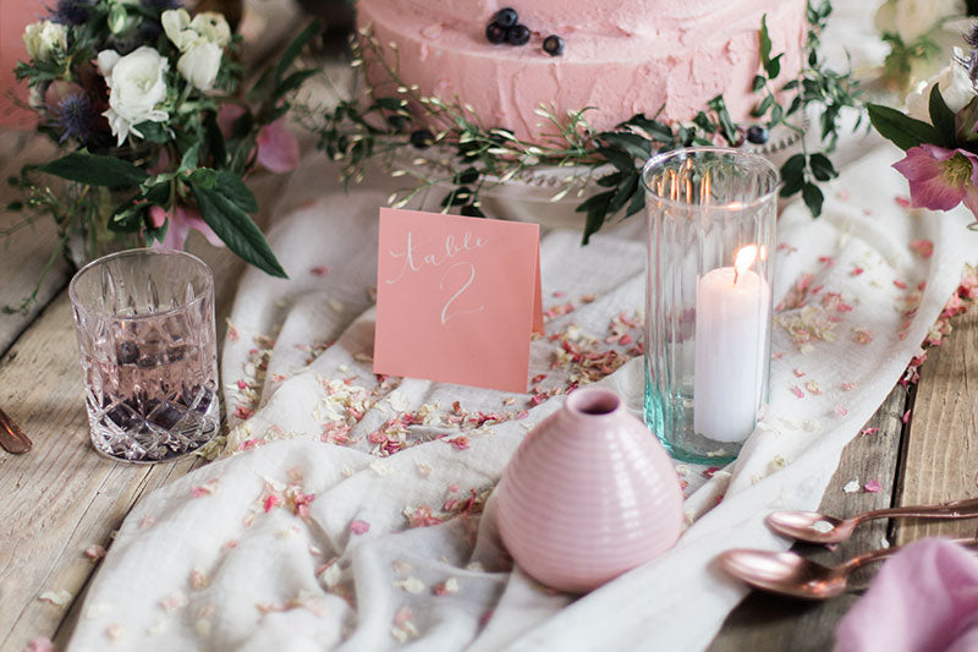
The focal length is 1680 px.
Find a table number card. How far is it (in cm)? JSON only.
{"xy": [457, 299], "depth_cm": 100.0}
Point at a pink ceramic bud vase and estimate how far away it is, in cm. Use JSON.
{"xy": [588, 496], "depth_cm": 80.0}
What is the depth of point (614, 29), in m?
1.018
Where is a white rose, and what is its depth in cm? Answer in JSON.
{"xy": [133, 88], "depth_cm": 101.5}
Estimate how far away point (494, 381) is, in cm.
100.6
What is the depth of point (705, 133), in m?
1.045
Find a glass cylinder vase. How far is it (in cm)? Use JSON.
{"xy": [708, 297], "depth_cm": 89.6}
